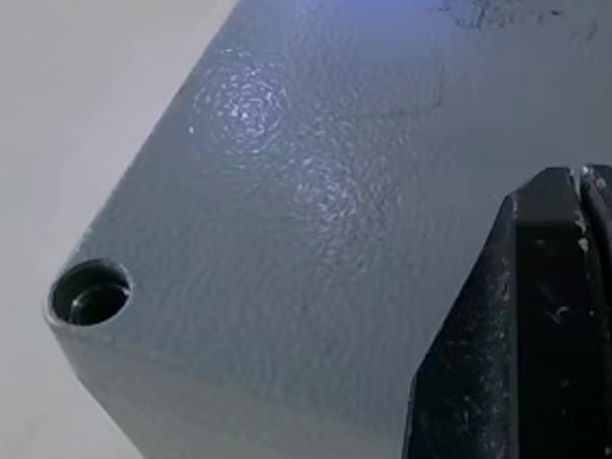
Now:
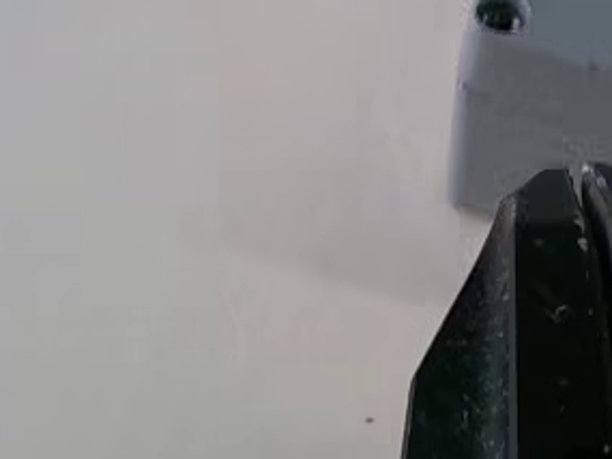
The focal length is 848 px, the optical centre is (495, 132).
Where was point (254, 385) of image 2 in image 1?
out of view
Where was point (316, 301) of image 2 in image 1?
out of view
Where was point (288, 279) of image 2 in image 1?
out of view
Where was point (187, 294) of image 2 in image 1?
out of view
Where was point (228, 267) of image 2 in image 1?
out of view
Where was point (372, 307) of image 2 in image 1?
out of view
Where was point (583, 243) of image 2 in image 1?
on the gripper
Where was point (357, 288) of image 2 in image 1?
out of view
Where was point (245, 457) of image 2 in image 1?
out of view
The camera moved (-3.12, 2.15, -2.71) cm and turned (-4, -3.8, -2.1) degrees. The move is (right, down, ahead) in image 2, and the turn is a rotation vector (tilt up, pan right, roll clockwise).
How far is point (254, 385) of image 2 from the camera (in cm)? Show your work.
Same point in image 1: out of view, so can't triangulate
Depth ≈ 14.7 cm
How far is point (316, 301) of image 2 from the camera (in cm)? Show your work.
Same point in image 1: out of view, so can't triangulate
Depth ≈ 15.7 cm
